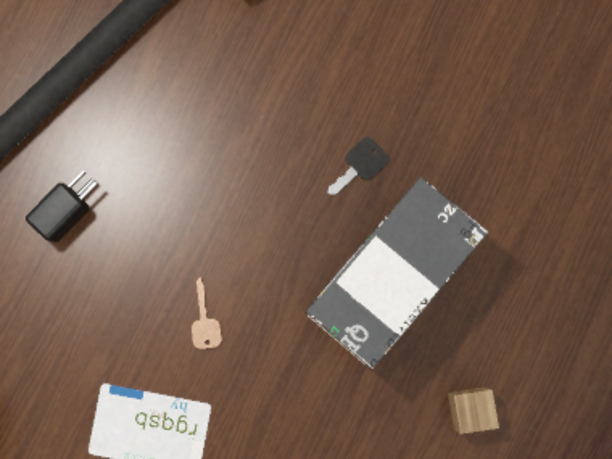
Give me the depth of the charger seen at (60, 210). Answer in cm. Number only. 70.0
Need depth of the hammer seen at (97, 45) from the camera. Answer in cm. Number only. 72.1
What's the camera depth reading for the key seen at (361, 163), in cm? Number only. 73.7
Tell me the distance between the camera and point (363, 417). Answer in cm. Number only. 72.1
Point (5, 129) is how far from the camera, in cm? Number only. 71.3
Tell me the distance between the camera and point (533, 421). Answer in cm. Number only. 72.3
What depth would a depth sensor at the camera report for the block seen at (472, 409), in cm? Number only. 69.5
Please compute the straight-line distance between the hammer seen at (97, 45) and the block seen at (472, 409). Answer in cm. Number only. 39.1
